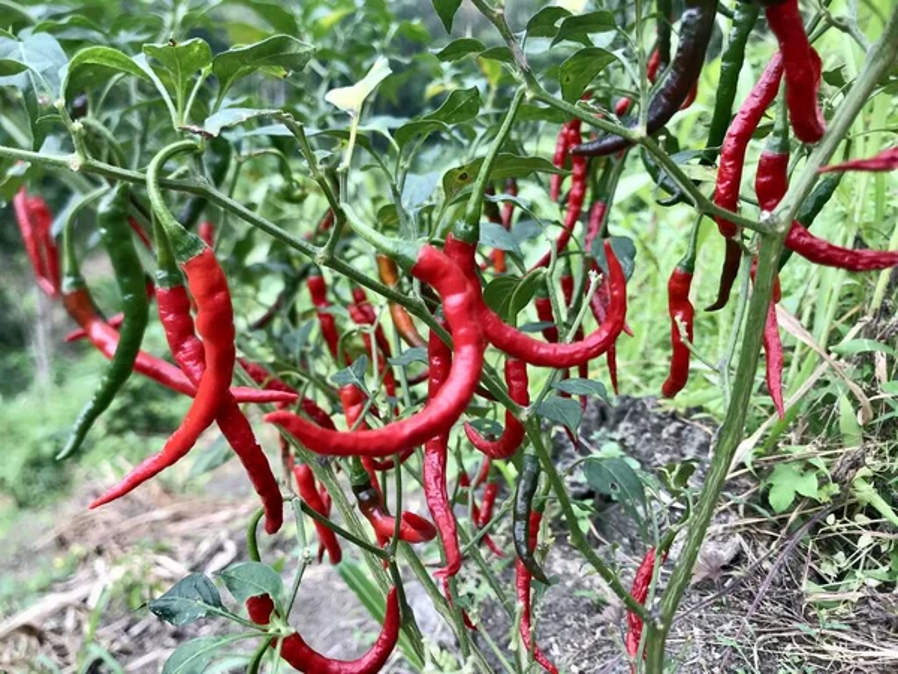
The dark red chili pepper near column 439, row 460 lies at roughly 529 millimetres from the camera.
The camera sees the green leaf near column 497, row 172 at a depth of 510 millimetres.
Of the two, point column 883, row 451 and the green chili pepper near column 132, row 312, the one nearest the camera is the green chili pepper near column 132, row 312.
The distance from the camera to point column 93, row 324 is 614 millimetres.
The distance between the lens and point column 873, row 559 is 639 millimetres.
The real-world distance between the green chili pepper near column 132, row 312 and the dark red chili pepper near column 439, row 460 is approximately 157 millimetres.
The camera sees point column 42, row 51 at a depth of 504 millimetres.
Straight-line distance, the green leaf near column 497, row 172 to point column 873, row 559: 314 millimetres.
